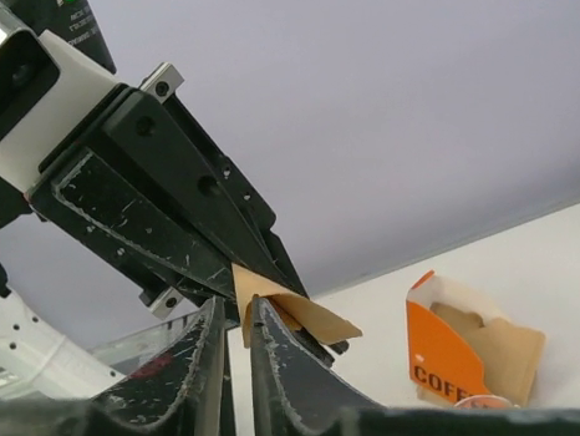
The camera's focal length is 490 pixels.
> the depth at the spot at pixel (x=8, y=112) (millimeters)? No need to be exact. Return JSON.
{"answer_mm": 161}
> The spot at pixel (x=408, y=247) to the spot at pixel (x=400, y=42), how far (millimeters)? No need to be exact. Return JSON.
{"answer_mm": 340}
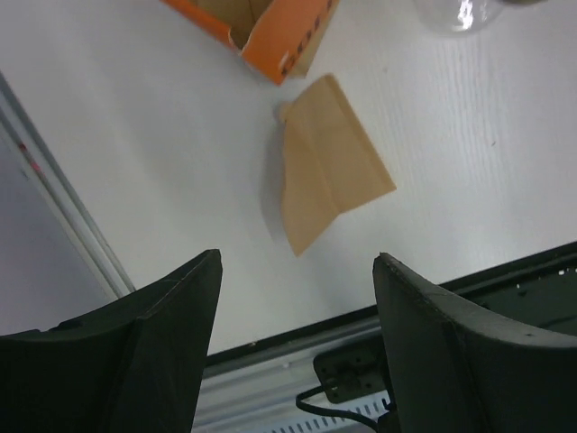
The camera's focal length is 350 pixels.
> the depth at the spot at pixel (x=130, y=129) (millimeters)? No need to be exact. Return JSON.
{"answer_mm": 299}
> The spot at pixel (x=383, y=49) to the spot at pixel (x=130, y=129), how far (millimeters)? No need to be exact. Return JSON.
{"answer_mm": 220}
